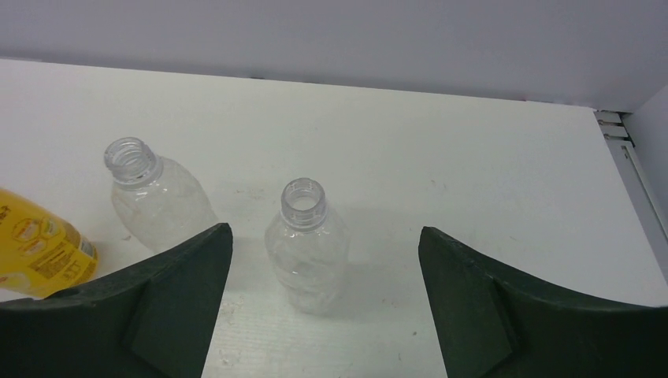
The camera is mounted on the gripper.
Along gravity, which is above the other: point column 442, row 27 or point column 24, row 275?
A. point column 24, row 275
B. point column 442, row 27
B
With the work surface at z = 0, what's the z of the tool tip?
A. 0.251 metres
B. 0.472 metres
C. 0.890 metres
A
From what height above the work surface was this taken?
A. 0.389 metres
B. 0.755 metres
A
